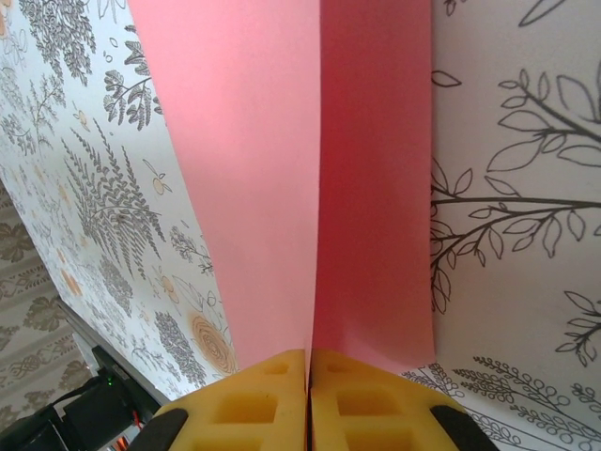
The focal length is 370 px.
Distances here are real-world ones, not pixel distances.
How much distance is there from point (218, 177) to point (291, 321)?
55 millimetres

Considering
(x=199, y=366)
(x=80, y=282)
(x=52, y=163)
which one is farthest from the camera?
(x=80, y=282)

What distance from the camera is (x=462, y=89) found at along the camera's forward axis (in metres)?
0.063

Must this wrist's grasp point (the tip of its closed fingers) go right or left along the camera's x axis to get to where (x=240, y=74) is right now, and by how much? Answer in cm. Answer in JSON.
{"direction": "left", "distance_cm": 1.7}

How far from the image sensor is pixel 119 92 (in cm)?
15.2

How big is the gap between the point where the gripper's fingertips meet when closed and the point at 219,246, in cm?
6.3

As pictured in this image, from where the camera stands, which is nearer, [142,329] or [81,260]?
[142,329]

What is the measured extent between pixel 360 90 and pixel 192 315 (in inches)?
6.49

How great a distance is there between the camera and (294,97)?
0.276 feet

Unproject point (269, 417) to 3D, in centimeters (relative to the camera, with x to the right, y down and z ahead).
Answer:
(-0.6, 3.6, 6.9)

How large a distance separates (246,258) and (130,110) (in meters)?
0.082

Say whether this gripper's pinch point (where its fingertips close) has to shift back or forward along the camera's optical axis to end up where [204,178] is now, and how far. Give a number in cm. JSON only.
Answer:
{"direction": "forward", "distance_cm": 3.4}

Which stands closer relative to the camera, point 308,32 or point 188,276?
point 308,32

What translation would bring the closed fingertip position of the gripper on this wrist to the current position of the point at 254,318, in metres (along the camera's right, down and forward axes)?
(-0.021, 0.001, 0.052)

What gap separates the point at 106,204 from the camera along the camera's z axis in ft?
0.734

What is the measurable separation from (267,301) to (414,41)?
97 millimetres

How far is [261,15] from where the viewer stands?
82 millimetres

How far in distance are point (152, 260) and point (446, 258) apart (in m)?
0.175

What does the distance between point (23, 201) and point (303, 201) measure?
1.675 ft

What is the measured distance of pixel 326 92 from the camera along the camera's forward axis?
72 mm

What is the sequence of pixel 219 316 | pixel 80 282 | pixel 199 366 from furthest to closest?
pixel 80 282 → pixel 199 366 → pixel 219 316

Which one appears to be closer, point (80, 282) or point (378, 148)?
point (378, 148)

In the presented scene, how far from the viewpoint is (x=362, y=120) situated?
0.236 feet

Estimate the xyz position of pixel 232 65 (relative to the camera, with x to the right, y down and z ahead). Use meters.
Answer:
(-0.019, -0.042, 0.095)

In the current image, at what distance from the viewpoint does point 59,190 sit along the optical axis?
11.60 inches

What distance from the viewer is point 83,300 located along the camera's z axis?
1.453ft

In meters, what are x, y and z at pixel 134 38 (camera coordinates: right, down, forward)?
(-0.059, -0.065, 0.127)
